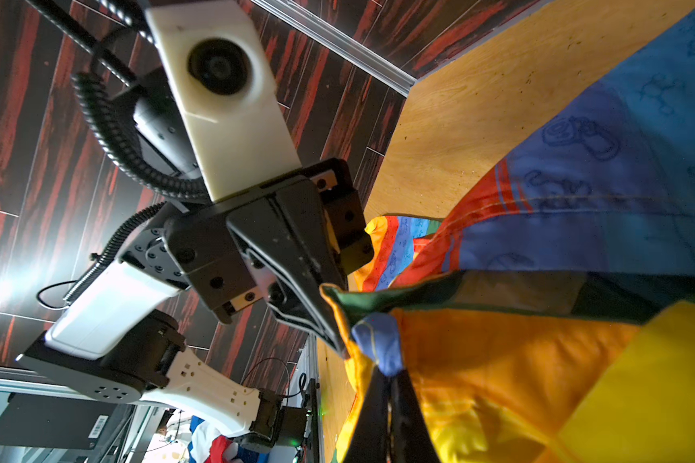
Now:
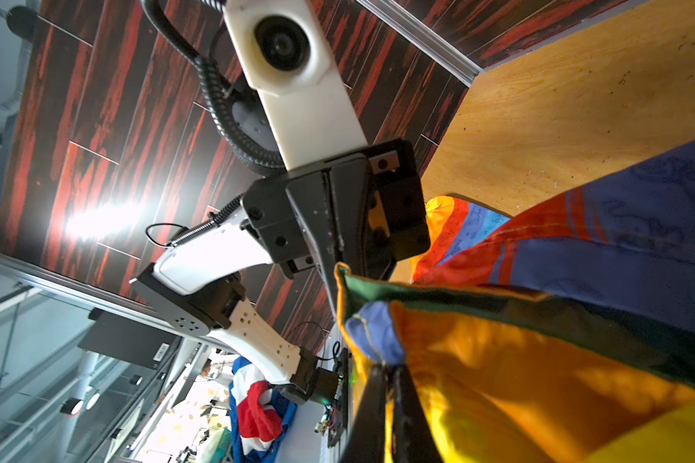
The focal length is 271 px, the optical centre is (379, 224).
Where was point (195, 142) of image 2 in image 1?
[116, 181]
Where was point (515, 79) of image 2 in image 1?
[443, 87]
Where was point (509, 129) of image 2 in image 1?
[442, 134]
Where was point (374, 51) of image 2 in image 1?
[308, 69]
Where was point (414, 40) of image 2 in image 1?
[347, 56]
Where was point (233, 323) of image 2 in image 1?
[172, 379]
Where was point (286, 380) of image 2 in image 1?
[245, 430]
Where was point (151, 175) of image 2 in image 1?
[64, 225]
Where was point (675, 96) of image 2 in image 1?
[570, 90]
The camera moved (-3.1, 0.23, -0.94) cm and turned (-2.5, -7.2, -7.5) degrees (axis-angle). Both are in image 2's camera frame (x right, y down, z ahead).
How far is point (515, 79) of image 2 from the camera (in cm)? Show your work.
Match in image 1: (443, 87)
Lens distortion: small, but non-square pixels can throw off triangulation
Estimated depth: about 48.4 cm
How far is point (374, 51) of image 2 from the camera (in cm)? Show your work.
Match in image 1: (308, 69)
Lens distortion: small, but non-square pixels can throw off triangulation
Estimated depth: about 71.3 cm
